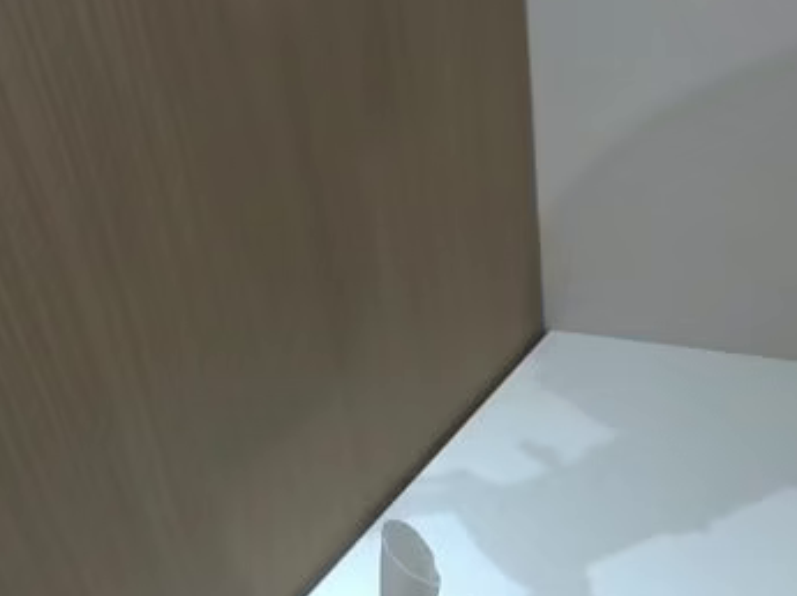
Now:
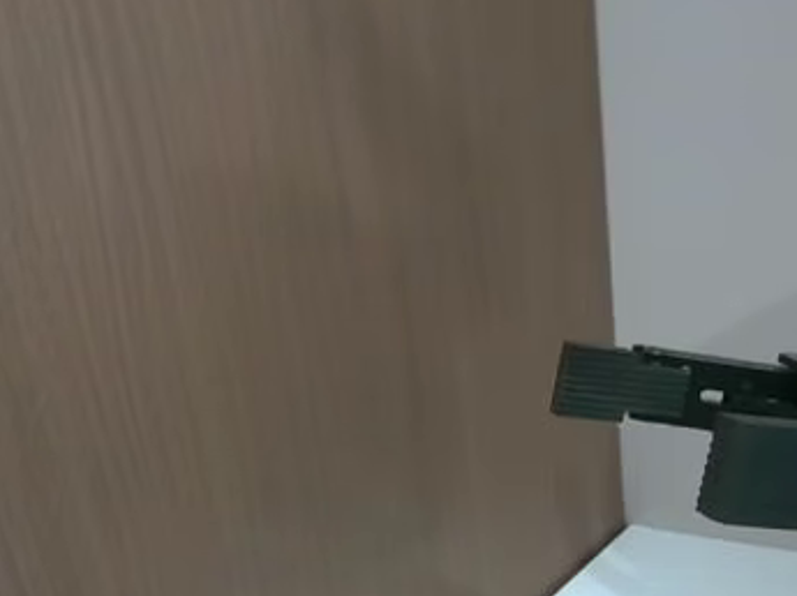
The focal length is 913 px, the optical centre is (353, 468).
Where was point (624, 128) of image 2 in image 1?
out of view
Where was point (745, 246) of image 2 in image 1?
[678, 12]
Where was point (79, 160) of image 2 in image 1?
out of view
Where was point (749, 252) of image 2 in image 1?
[683, 21]
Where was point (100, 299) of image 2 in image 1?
out of view
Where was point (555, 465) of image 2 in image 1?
[475, 273]
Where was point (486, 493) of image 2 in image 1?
[404, 312]
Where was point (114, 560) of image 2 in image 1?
out of view
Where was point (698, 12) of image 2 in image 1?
out of view
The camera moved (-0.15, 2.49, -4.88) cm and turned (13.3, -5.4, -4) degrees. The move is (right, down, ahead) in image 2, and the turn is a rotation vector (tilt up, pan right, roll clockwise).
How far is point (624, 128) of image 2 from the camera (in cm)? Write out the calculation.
Match in image 1: out of view, so can't triangulate
Depth ≈ 70.3 cm
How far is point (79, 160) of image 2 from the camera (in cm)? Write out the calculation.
Match in image 1: out of view, so can't triangulate
Depth ≈ 37.2 cm
